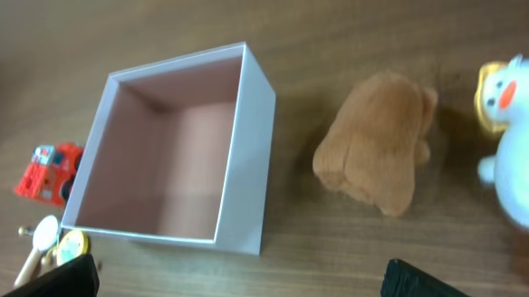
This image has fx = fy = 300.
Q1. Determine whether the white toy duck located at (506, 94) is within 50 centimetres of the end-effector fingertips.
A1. Yes.

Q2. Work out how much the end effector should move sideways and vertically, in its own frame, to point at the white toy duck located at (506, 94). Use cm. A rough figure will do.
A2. right: 20 and up: 3

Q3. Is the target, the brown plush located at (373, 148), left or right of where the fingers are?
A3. right

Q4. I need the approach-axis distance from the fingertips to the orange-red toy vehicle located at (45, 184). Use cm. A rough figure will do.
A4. 28

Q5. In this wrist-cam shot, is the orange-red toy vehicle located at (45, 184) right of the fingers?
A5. No.

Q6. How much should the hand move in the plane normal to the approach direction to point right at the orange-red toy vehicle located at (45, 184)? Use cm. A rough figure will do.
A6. left: 27 and down: 12

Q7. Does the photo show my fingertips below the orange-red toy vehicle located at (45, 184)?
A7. Yes.

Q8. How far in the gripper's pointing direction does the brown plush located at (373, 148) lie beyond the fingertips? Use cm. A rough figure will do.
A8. 13

